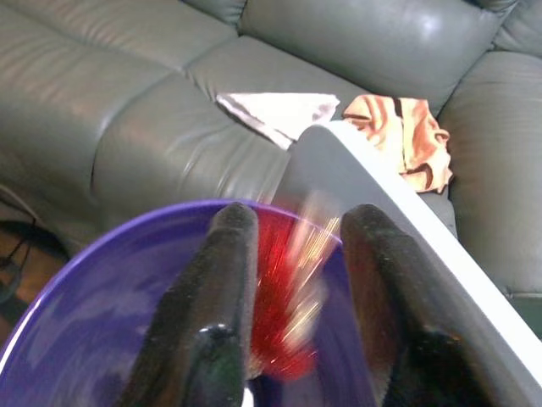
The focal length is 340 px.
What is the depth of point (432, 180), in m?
0.576
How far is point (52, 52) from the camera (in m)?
0.541
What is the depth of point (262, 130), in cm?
60.5
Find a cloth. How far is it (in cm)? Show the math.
Location: (400, 126)
Opposite edges: (370, 95), (451, 176)
Span in the image = √((451 - 370)² + (176 - 95)²) = 115 px
Real span ≈ 22.3 cm
Distance = focal length · real span / span in the image = 340 · 22.3 / 115 = 65.9 cm
